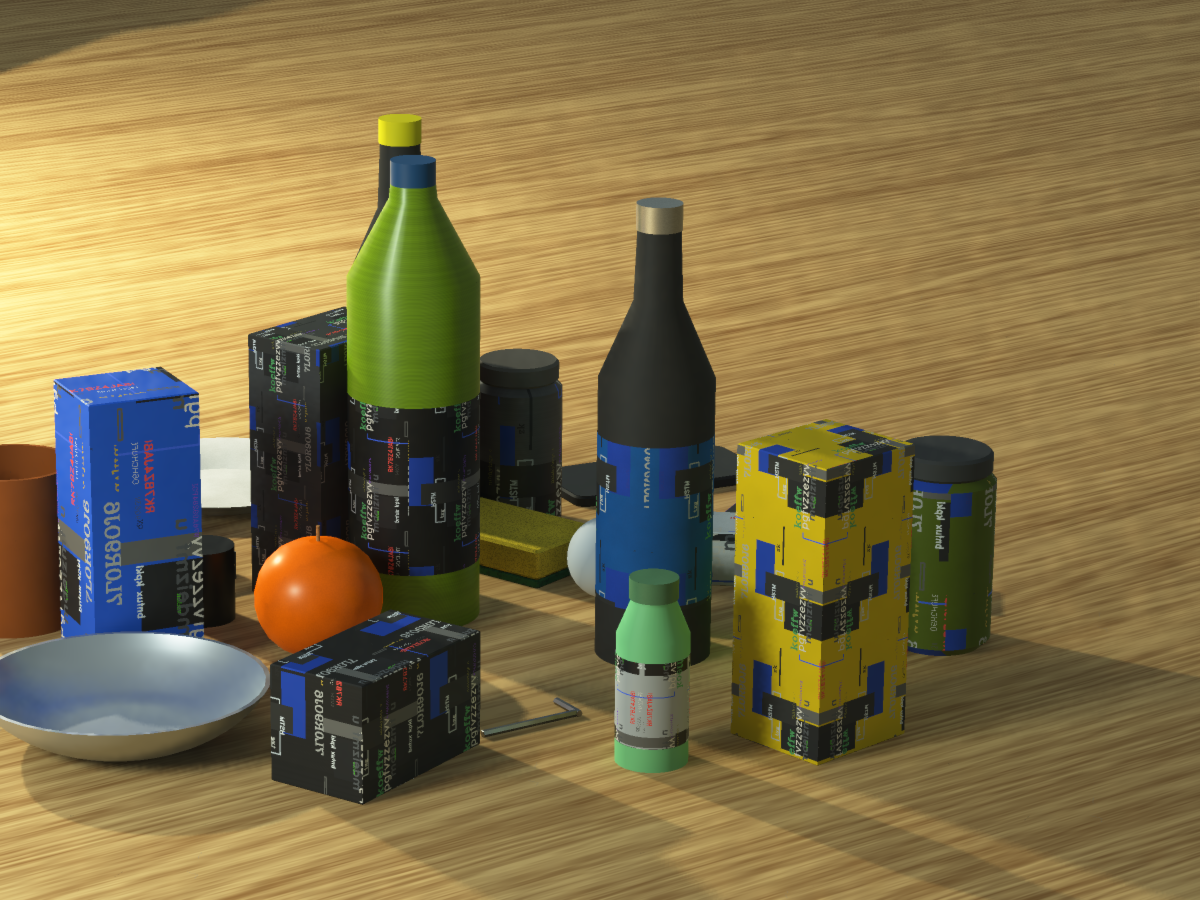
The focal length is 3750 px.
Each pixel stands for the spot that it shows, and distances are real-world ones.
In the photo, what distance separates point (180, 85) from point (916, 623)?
6.453 ft

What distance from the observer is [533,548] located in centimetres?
257.5

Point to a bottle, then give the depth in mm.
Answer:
(652, 676), 2238 mm

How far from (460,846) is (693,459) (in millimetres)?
360

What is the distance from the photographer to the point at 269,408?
251.5 centimetres

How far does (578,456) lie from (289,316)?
0.48 m

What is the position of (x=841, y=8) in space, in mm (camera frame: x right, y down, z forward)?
(305, -557, 4736)

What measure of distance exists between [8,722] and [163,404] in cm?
24.2

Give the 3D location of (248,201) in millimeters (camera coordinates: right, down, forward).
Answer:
(-345, -244, 3680)

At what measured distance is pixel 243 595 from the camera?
2558mm

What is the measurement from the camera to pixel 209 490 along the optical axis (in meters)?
2.77

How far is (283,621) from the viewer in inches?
94.73

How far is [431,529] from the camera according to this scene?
2470mm

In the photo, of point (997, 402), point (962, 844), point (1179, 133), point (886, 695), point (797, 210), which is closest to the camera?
point (962, 844)

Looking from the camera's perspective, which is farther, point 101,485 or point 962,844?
point 101,485

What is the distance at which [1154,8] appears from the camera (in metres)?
4.76

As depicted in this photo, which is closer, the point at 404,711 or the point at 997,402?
the point at 404,711

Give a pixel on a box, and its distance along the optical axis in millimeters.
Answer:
(375, 706), 2196 millimeters

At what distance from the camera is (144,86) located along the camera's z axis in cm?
421.3
